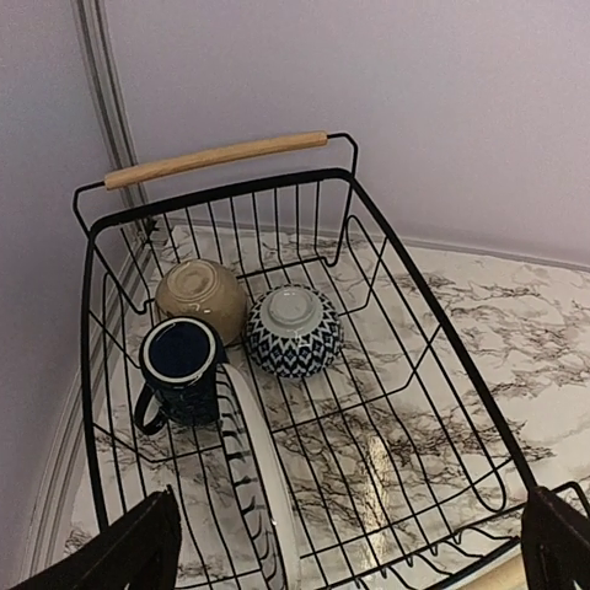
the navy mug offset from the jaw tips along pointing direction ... 25 cm
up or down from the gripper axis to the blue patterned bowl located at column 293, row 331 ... down
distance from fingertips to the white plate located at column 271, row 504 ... 16 cm
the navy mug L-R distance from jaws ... left by 15 cm
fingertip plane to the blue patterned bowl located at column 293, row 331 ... 32 cm
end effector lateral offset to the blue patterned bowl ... left by 6 cm
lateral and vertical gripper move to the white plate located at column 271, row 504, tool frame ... left by 5 cm and down by 12 cm
